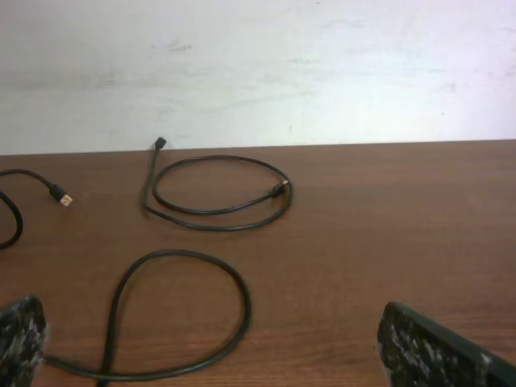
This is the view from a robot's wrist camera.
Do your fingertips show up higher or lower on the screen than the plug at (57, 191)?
Lower
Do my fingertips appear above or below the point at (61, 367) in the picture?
Above
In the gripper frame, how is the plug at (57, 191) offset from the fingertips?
Left by 21.6 cm, then down by 13.0 cm, then forward by 34.8 cm
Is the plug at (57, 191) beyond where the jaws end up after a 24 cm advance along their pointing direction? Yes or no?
Yes
